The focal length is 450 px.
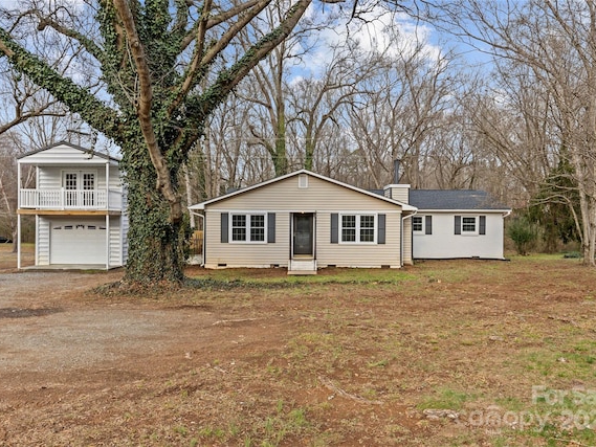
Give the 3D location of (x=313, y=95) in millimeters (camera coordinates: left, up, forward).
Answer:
(-1106, 8949, 31471)

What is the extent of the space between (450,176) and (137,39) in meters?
33.9

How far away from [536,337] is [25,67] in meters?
12.4

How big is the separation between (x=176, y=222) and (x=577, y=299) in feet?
30.9

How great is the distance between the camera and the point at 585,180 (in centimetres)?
1169

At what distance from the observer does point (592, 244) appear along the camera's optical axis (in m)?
17.6

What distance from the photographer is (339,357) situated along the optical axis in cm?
544

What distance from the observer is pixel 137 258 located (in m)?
11.3

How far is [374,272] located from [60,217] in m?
13.3

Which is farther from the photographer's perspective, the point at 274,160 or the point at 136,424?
the point at 274,160

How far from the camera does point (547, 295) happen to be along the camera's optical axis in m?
10.5

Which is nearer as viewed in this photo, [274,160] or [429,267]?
[429,267]

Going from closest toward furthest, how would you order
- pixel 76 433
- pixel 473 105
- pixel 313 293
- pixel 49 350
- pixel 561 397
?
pixel 76 433 → pixel 561 397 → pixel 49 350 → pixel 313 293 → pixel 473 105

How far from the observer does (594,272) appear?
1538 centimetres

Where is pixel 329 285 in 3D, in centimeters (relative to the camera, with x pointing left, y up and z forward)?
(-90, -176, 1282)

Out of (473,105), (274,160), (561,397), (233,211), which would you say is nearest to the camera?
(561,397)

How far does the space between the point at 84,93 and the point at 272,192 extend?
7931mm

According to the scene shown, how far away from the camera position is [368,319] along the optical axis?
25.6ft

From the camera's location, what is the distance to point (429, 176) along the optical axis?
43994mm

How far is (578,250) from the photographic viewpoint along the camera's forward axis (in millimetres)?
24887

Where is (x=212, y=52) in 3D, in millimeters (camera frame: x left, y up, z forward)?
(2050, 4080, 10775)

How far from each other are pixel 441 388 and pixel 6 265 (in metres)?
20.6

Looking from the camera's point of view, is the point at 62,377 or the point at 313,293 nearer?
the point at 62,377
